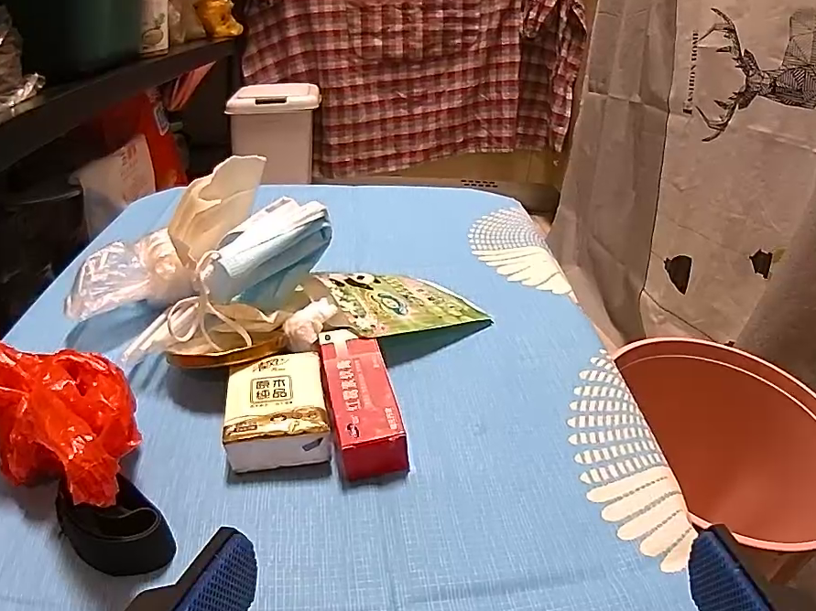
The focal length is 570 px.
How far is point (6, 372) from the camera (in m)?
0.202
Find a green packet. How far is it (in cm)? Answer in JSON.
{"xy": [381, 304], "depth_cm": 36.6}
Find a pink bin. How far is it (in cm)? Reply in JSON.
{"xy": [762, 461], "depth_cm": 50.5}
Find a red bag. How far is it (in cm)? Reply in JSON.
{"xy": [60, 415], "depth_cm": 17.7}
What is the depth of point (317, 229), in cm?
34.9
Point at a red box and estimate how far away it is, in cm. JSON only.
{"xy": [371, 435], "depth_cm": 26.8}
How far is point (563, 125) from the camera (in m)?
1.264
